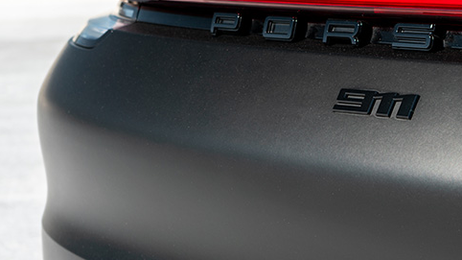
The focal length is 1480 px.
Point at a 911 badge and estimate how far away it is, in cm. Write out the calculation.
Pixel: (376, 101)
Endpoints: (336, 100), (414, 106)
Apparent span = √((414 - 336)² + (106 - 100)²) = 78 px
Real span ≈ 8.3 cm
Distance = focal length · real span / apparent span = 1480 · 8.3 / 78 = 157.5 cm
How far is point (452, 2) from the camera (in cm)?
157.0
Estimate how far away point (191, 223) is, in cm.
170.7
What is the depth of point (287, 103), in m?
1.640
